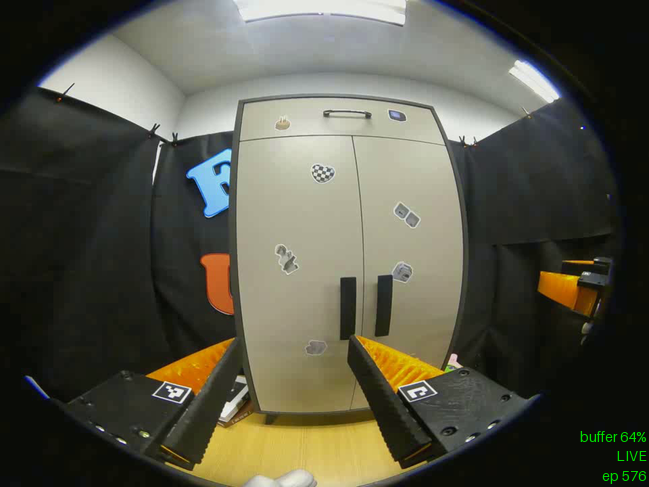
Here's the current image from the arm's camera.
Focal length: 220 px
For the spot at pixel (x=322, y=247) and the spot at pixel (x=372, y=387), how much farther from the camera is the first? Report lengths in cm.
~29.3 cm
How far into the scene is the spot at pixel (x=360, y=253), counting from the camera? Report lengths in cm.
~39.0 cm
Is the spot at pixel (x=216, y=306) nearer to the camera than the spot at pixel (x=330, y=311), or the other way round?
the spot at pixel (x=330, y=311)
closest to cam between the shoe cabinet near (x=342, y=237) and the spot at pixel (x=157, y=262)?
the shoe cabinet near (x=342, y=237)
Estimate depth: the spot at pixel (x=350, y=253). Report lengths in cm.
~38.7 cm
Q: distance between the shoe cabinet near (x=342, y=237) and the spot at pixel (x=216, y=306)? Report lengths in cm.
~65.6 cm
